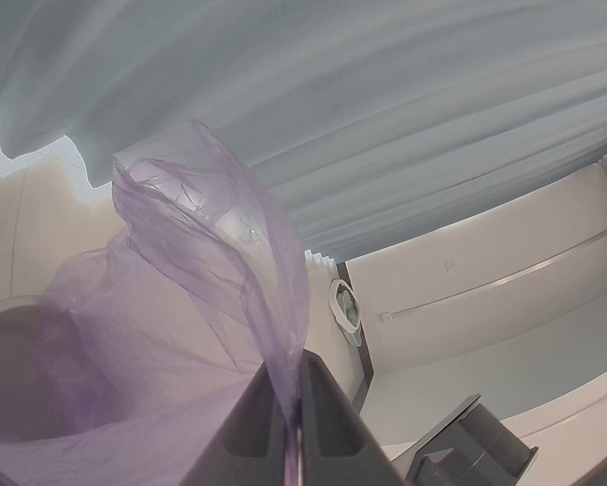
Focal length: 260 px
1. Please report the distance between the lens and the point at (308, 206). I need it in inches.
I'd estimate 37.0in.
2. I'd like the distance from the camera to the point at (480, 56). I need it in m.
Depth: 0.380m.
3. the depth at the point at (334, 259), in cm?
I'd estimate 208.7cm.
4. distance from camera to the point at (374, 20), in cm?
Roughly 27.4cm.
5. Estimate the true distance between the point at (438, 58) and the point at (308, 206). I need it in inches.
About 25.1in, straight-line.
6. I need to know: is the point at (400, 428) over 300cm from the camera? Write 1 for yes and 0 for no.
0
